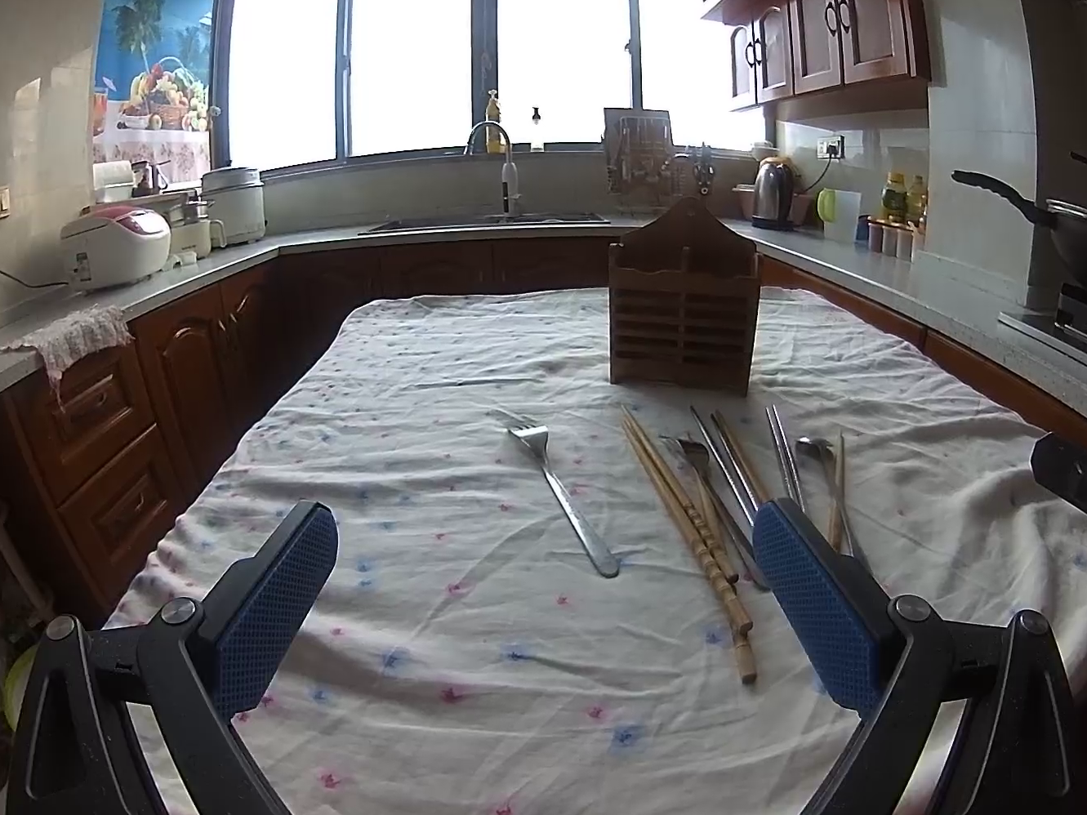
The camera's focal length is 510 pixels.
**If a grasp were aimed at the exact centre of this view, on which side of the kettle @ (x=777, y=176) would the gripper close, right or left?
[1] left [2] right**
1

**Is the horizontal gap from the kettle to the right edge bigger than half the image width?
[1] yes [2] no**
2

